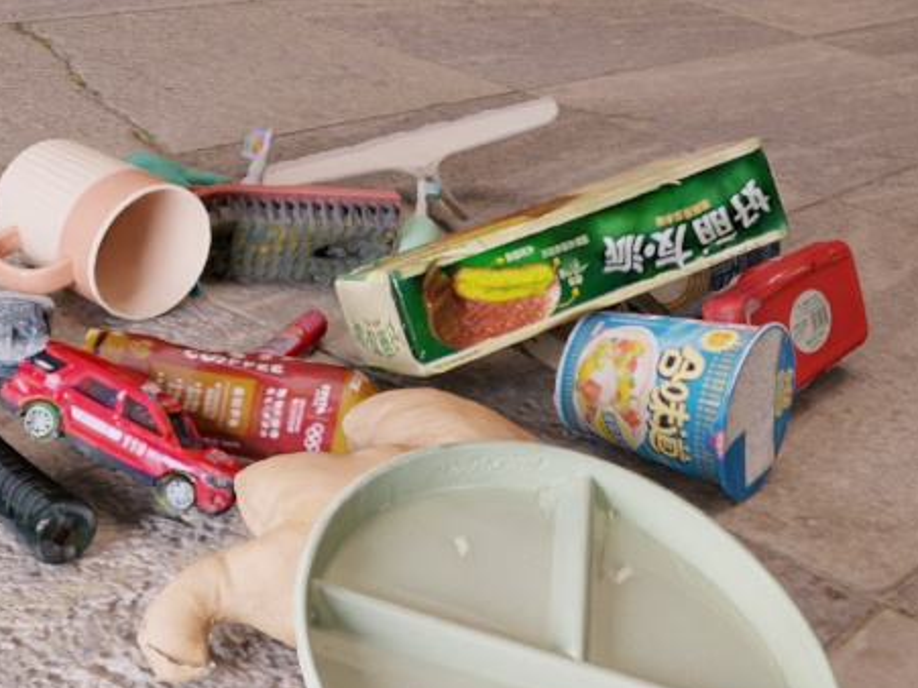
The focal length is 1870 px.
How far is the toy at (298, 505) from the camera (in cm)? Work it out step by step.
Opposite edges: (151, 672), (473, 401)
True size across the line of sight ~ 18.3 cm
Size in the image = sqrt((473 - 151)**2 + (672 - 401)**2) = 421 px
Depth = focal length * true size / size in the image = 1870 * 18.3 / 421 = 81.3 cm
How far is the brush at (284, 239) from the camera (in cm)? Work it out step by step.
Opposite edges: (193, 193), (403, 199)
True size across the line of sight ~ 13.4 cm
Size in the image = sqrt((403 - 193)**2 + (199 - 193)**2) = 210 px
Depth = focal length * true size / size in the image = 1870 * 13.4 / 210 = 119.3 cm
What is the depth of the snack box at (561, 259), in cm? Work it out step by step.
Opposite edges: (350, 339), (775, 185)
True size across the line of sight ~ 25.9 cm
Size in the image = sqrt((775 - 350)**2 + (339 - 185)**2) = 452 px
Depth = focal length * true size / size in the image = 1870 * 25.9 / 452 = 107.2 cm
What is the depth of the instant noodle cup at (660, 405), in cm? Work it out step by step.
Opposite edges: (556, 395), (795, 395)
True size across the line of sight ~ 13.2 cm
Size in the image = 795 - 556 = 239 px
Depth = focal length * true size / size in the image = 1870 * 13.2 / 239 = 103.3 cm
